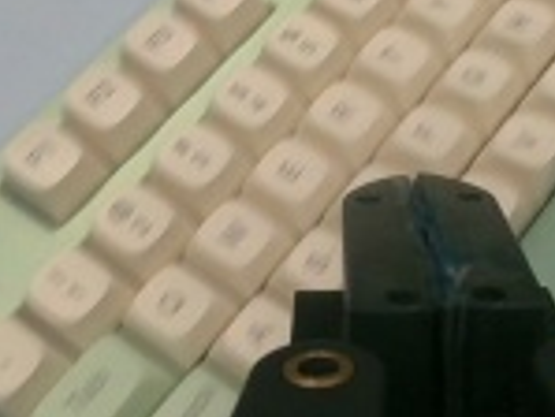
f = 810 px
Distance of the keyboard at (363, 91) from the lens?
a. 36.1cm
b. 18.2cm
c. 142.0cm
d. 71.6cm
b. 18.2cm
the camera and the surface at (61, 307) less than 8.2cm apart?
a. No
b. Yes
a. No
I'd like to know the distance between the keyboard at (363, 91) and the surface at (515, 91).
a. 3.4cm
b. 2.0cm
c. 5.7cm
a. 3.4cm
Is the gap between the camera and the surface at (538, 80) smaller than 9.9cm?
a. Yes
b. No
b. No
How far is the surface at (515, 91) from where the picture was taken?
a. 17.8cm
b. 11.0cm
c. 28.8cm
a. 17.8cm
